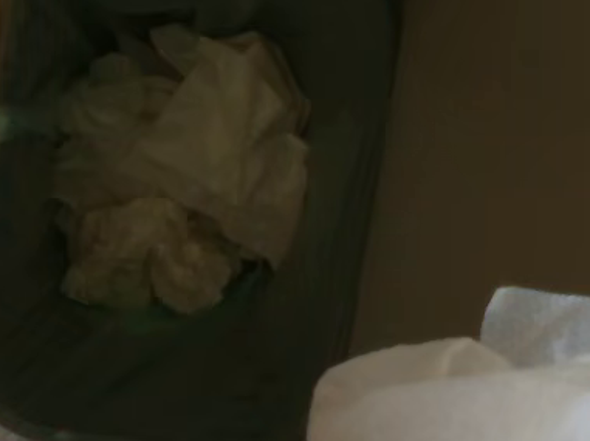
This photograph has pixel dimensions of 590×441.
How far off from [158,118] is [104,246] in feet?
0.42

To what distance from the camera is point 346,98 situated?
720 mm

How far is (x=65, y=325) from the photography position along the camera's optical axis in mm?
804

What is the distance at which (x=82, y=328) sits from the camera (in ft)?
2.65

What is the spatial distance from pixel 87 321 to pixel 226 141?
0.20 metres

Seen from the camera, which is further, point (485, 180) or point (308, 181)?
point (308, 181)

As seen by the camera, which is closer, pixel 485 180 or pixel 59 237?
pixel 485 180

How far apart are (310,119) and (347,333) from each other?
20.1 centimetres

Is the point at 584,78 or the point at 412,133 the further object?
the point at 412,133

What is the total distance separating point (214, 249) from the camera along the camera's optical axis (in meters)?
0.88

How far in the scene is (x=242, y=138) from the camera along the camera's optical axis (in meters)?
0.82

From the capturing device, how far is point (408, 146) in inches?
24.70

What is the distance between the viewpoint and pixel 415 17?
63.2cm

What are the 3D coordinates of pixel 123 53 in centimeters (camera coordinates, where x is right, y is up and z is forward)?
(-15.8, 15.4, 84.9)

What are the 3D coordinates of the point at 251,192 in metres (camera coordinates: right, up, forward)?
(-0.039, 0.025, 0.838)

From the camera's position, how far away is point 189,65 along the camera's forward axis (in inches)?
33.14

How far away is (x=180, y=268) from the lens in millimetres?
865

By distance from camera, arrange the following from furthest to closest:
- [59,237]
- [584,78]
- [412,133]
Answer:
[59,237], [412,133], [584,78]

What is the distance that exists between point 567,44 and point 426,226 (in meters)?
0.17

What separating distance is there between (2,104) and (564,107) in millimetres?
397

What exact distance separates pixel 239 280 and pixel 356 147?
0.843 feet

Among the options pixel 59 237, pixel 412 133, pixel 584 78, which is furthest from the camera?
pixel 59 237

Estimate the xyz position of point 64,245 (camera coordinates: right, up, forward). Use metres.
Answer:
(-0.214, -0.023, 0.866)
